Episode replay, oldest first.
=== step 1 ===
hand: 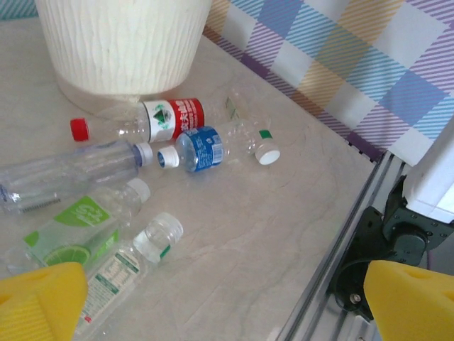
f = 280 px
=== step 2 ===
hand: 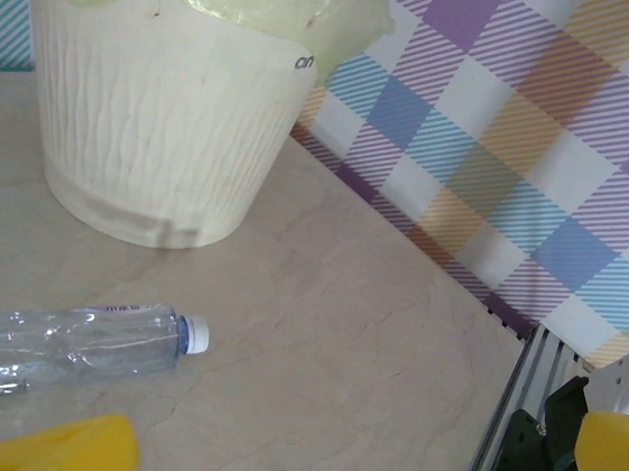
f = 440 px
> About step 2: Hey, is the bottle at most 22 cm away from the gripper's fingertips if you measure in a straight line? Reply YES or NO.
NO
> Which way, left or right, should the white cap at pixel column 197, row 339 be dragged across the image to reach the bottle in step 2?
left
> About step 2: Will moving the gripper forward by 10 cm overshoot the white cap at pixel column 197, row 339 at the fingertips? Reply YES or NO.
NO
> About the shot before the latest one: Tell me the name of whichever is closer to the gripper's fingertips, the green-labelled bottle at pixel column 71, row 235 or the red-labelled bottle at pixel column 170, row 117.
the green-labelled bottle
